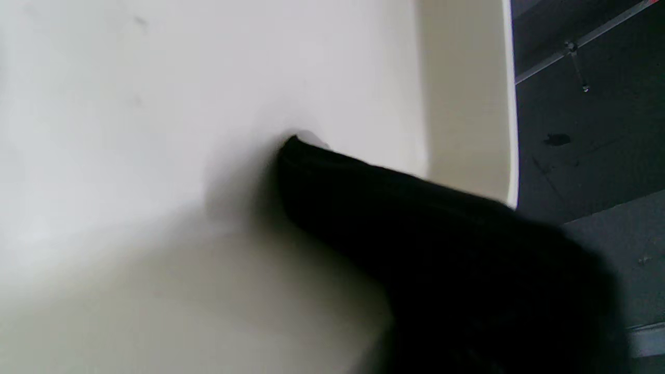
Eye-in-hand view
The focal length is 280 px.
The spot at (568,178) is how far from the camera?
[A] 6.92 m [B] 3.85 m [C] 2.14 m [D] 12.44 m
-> C
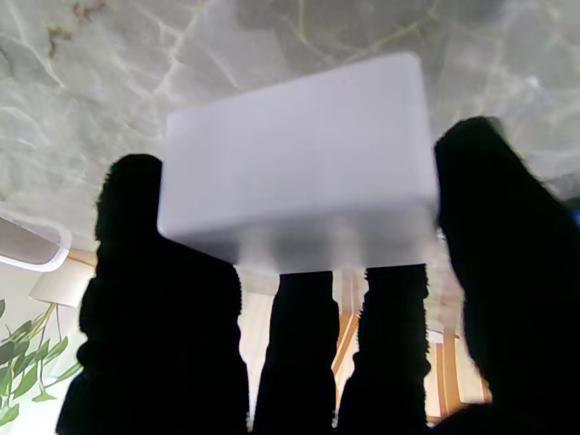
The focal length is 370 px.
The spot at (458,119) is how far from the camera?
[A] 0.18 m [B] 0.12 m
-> B
